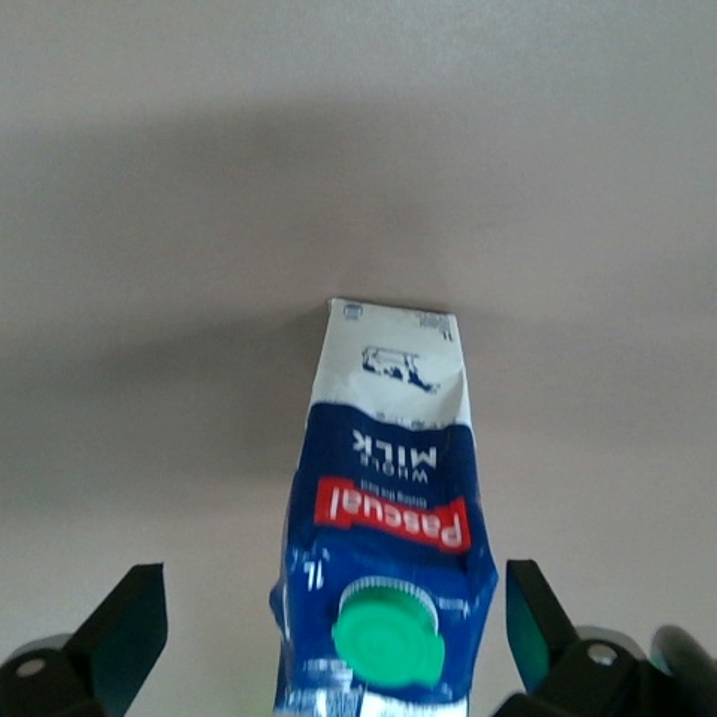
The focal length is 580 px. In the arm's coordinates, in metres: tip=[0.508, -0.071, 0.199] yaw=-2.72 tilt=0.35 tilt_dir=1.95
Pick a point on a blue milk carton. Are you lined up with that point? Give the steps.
Blue milk carton: pixel (381, 593)
Where the gripper would land: (344, 448)
Gap right in the picture ≈ 0.013 m
Gap up in the picture ≈ -0.018 m
Picture right, in the arm's axes = (cos(yaw), sin(yaw)) = (cos(-2.72), sin(-2.72)) = (-0.912, -0.409)
Picture up, in the arm's axes = (-sin(yaw), cos(yaw)) = (0.409, -0.912)
Move = gap right * picture right + gap up * picture up = 0.013 * (-0.912, -0.409) + (-0.018) * (0.409, -0.912) = (-0.019, 0.011) m
Target = tip + move = (0.508, -0.071) + (-0.019, 0.011) = (0.489, -0.060) m
Length of the move = sqrt((-0.019)^2 + 0.011^2) = 0.022 m
Lined up (within 0.02 m)? 0.022 >= 0.02, so no
